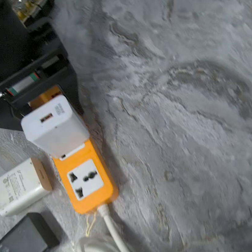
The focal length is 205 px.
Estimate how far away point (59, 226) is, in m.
0.251
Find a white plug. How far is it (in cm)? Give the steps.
Location: (54, 127)
Edges: (39, 107), (70, 152)
Size in the image = √((70 - 39)² + (152 - 107)²) = 55 px
Physical size ≈ 5.6 cm
Distance from the camera = focal length · physical size / size in the image = 205 · 5.6 / 55 = 20.9 cm
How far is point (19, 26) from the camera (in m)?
0.182
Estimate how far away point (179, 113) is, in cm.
27.1
